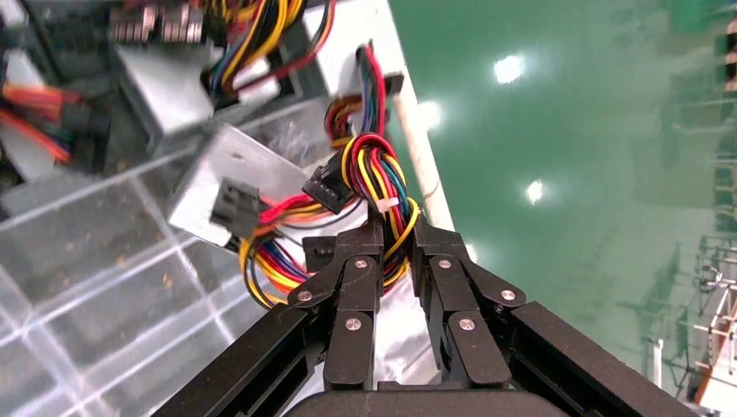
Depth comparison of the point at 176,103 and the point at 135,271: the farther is the point at 135,271.
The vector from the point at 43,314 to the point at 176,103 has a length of 0.219 m.
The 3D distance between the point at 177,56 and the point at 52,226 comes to 0.186 m.
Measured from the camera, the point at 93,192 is 0.315 m away.
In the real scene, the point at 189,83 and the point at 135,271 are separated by 0.195 m, point to point.
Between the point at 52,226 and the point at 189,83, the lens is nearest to the point at 189,83.
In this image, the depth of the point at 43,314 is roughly 0.304 m.
